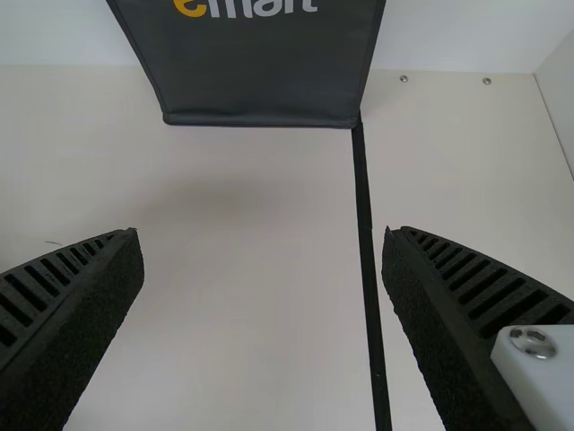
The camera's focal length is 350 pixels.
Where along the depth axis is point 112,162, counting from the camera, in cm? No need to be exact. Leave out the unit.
51

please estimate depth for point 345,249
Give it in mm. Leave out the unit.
457

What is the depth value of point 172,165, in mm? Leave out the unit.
507

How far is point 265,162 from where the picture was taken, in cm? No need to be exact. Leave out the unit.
51

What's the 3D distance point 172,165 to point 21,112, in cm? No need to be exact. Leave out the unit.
27

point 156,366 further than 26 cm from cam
Yep.

